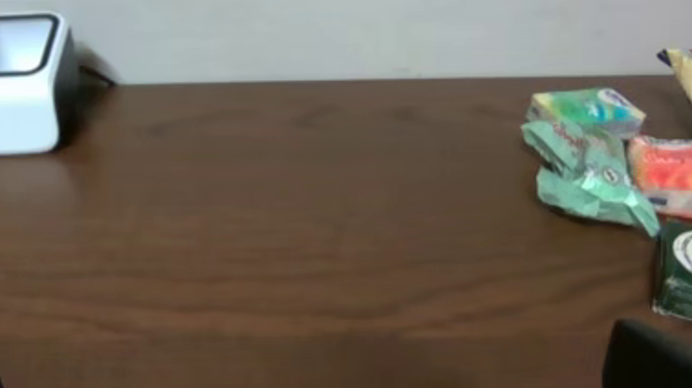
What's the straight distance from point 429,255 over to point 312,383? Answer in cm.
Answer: Somewhere around 12.4 cm.
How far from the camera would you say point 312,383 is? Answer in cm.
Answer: Somewhere near 29.7 cm.
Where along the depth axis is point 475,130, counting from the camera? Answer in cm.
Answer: That's 52.6 cm.
